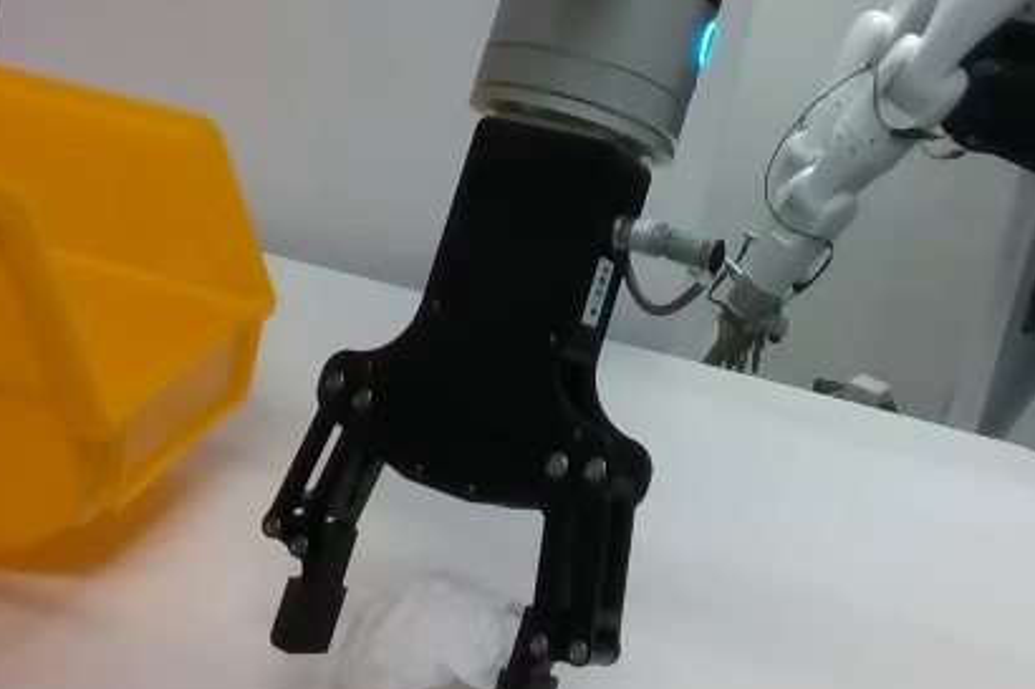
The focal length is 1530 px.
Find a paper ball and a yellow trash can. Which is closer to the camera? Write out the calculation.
Paper ball: at (422, 654), depth ≈ 37.3 cm
Yellow trash can: at (8, 286), depth ≈ 42.5 cm
Compare the depths: 37.3 < 42.5
Closer to the camera: paper ball
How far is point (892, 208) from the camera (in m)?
2.508
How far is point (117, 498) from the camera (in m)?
0.444
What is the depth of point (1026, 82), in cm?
195.2
